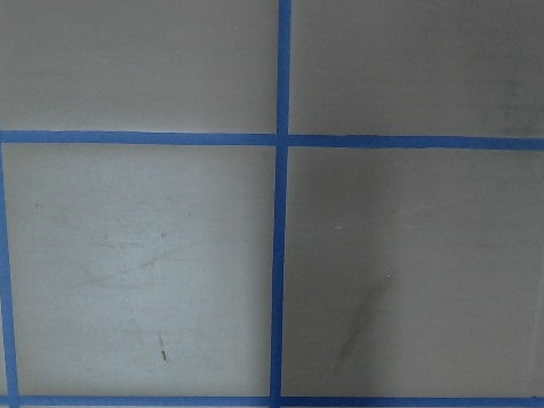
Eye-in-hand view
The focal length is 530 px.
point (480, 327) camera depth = 48.4 centimeters
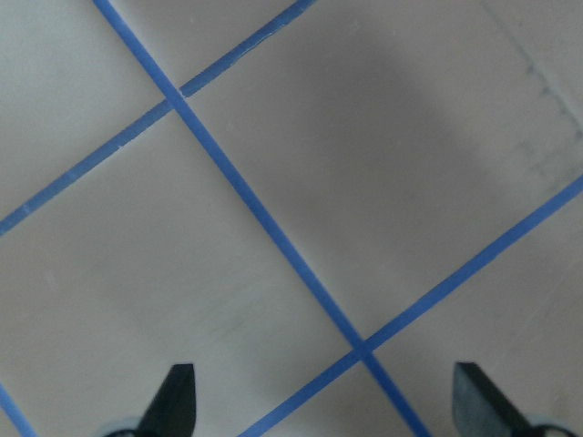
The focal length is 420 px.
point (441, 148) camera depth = 32.6 centimeters
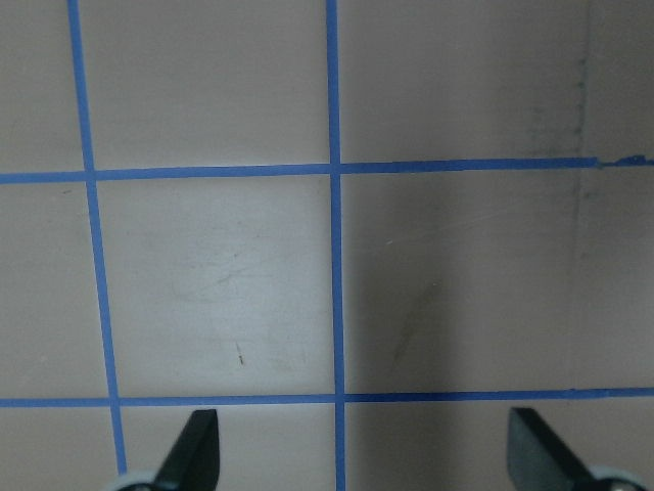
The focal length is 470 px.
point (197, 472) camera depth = 12.2 centimeters
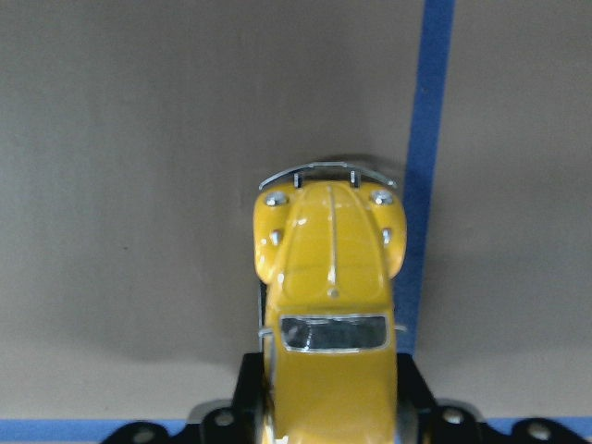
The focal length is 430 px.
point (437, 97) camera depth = 14.9 centimeters
